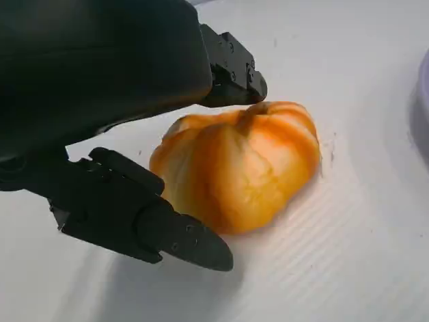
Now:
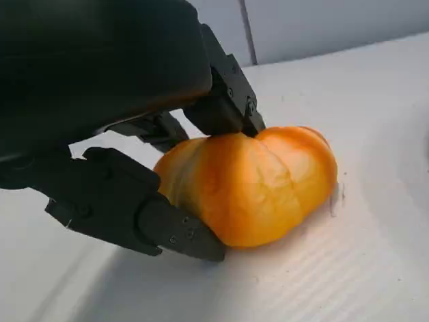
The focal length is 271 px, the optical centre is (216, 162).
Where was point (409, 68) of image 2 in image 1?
[397, 17]
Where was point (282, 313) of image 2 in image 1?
[278, 262]
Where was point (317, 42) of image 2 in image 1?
out of view
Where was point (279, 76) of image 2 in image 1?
[267, 23]
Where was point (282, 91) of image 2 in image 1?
[271, 43]
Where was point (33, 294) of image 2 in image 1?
[67, 256]
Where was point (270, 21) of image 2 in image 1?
out of view
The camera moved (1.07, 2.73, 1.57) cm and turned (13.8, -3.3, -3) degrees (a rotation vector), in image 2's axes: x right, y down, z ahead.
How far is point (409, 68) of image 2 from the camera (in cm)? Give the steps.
Same point in image 1: (397, 17)
Lens distortion: small
Corrected for the turn = (397, 17) rotated by (-13.8, 3.3, 3) degrees = (408, 98)
Shift in y = 98 - 68 = 30 px
Pixels from centre = 98 - 162 = -64 px
Depth = (focal length × move down - pixels from centre × move ahead) / shift = (271 × 2.73 - (-64) × 1.57) / 30 = (739.83 - (-100.48)) / 30 = 840.31 / 30 = 28.0 cm
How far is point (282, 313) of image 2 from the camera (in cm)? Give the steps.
Same point in image 1: (278, 262)
Lens distortion: small
Corrected for the turn = (278, 262) rotated by (-13.8, 3.3, 3) degrees = (296, 352)
Shift in y = 352 - 313 = 39 px
Pixels from centre = 352 - 162 = 190 px
Depth = (focal length × move down - pixels from centre × move ahead) / shift = (271 × 2.73 - 190 × 1.57) / 39 = (739.83 - 298.3) / 39 = 441.53 / 39 = 11.3 cm
